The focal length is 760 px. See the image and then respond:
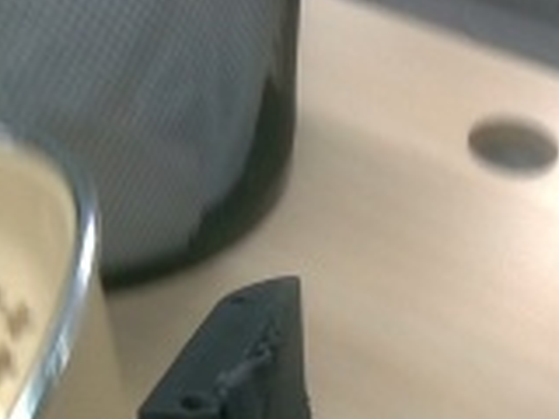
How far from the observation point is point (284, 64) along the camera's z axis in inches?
13.40

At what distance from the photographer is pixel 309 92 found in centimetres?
43.6

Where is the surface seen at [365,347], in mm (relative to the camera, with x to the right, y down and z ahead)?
(35, 56, 304)

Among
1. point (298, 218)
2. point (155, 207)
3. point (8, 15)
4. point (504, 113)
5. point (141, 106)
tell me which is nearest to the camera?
point (8, 15)

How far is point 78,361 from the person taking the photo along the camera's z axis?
0.16 metres

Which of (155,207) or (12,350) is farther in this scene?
(155,207)

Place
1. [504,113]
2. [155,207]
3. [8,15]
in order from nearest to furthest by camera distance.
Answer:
1. [8,15]
2. [155,207]
3. [504,113]

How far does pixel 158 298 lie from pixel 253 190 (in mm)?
64

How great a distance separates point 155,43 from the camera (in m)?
0.27

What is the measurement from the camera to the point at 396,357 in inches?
11.77

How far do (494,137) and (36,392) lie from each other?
313 mm

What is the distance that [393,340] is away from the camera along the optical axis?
30.5cm

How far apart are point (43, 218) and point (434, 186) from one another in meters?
0.23

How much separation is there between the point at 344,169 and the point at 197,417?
322mm

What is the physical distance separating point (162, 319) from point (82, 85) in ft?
0.33

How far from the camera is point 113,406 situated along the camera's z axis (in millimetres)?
186

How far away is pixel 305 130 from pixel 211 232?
0.319ft

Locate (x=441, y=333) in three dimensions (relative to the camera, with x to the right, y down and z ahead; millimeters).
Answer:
(67, 51, 306)

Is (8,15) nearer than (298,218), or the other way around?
(8,15)

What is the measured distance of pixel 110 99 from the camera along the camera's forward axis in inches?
10.89

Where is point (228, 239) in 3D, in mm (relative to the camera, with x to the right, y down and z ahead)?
(-21, 14, 346)

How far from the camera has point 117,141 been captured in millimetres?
289

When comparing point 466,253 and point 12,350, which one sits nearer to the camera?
point 12,350
